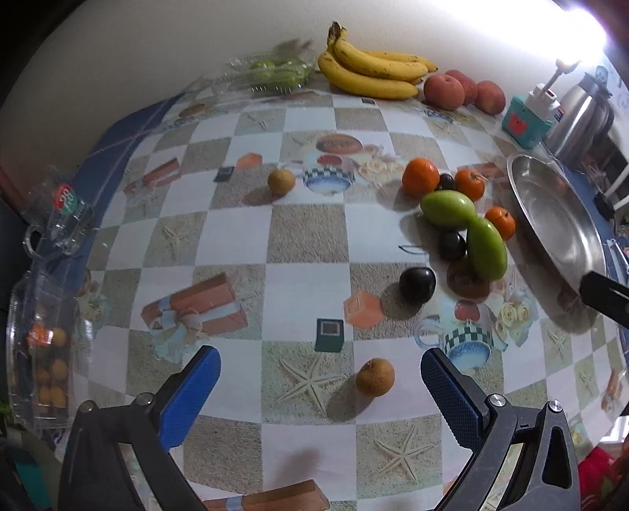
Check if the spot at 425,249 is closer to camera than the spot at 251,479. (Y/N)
N
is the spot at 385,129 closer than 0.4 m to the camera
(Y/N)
Y
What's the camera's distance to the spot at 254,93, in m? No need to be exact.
0.32
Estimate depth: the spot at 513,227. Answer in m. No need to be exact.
0.18
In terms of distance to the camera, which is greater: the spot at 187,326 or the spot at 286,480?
spot at 187,326
